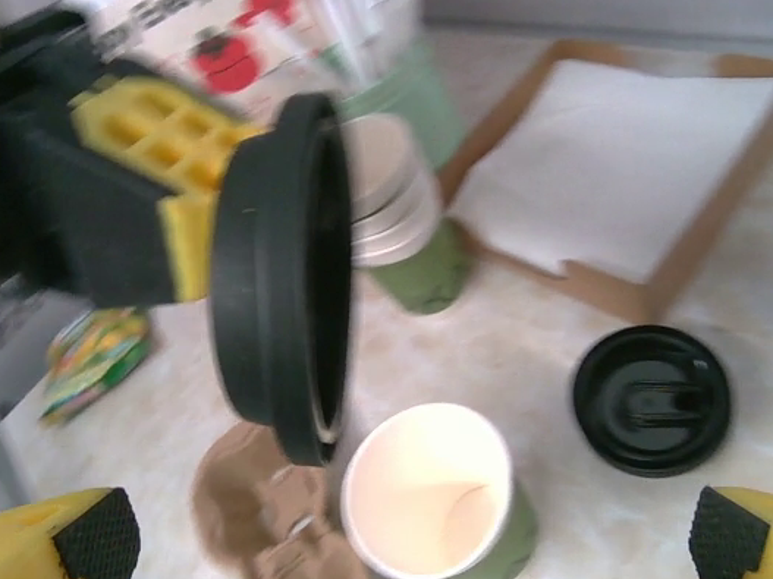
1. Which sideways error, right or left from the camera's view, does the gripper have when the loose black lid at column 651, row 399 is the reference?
left
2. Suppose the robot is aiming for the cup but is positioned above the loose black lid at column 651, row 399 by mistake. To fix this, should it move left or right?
left
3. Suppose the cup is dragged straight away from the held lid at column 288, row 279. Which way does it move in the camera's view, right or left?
right
